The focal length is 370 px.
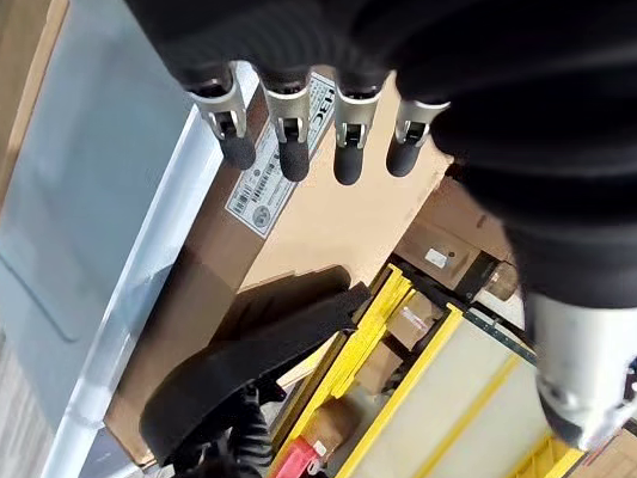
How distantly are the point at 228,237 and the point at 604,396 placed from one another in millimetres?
249

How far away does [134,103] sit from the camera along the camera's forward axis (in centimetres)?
32.6

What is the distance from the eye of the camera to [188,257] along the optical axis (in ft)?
0.984

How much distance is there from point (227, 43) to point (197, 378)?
24.4cm

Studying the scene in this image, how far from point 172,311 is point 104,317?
0.065m

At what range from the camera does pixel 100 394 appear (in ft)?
1.043

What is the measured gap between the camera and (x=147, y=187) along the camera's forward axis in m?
0.304

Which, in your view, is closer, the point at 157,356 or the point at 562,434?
the point at 562,434

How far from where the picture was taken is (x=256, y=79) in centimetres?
26.7

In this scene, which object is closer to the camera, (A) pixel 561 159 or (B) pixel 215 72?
(A) pixel 561 159

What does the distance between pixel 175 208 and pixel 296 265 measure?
0.109m

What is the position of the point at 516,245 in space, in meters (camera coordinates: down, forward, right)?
(0.001, 0.068, 0.037)

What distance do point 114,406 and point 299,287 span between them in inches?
8.10

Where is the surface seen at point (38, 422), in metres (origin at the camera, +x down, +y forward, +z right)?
(0.454, 0.887, -0.691)

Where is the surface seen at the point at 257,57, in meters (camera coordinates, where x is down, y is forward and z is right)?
(-0.037, 0.078, -0.012)

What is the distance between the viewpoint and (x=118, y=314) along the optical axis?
0.311 m

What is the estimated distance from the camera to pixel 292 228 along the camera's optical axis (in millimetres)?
289

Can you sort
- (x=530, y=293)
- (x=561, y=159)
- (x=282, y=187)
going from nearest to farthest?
(x=561, y=159), (x=530, y=293), (x=282, y=187)

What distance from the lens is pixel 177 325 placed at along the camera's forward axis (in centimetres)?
30.3

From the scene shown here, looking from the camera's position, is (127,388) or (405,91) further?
(127,388)

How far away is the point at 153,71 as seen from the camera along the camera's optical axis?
317mm

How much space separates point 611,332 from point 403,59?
0.199 ft

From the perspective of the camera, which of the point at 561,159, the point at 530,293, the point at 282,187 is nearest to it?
the point at 561,159
